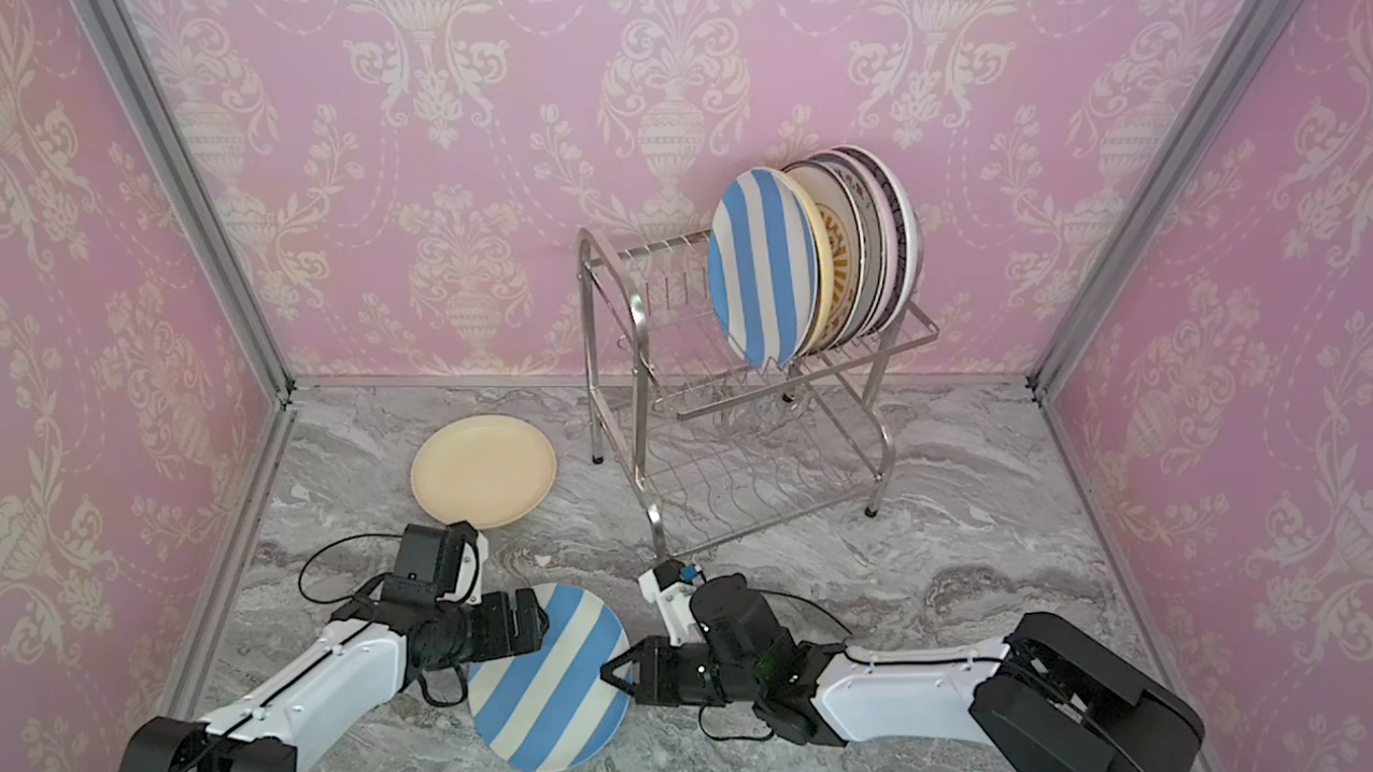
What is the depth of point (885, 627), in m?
0.973
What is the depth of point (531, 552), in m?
1.047
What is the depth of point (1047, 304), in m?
1.167
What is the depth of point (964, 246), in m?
1.082
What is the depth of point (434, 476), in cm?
110.8
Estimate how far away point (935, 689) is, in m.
0.551
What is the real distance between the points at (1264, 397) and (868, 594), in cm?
47.0
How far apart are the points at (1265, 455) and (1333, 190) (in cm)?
26.9
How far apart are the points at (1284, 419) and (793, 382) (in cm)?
52.9
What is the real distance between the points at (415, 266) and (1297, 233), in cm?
102.4
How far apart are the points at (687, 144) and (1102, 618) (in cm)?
77.2
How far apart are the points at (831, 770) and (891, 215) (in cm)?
58.1
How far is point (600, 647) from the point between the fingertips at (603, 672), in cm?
2.8
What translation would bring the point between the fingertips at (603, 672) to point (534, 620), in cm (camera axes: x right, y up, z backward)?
-7.0, 6.4, 3.9
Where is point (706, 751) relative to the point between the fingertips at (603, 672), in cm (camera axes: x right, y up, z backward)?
11.3, -8.9, -1.0
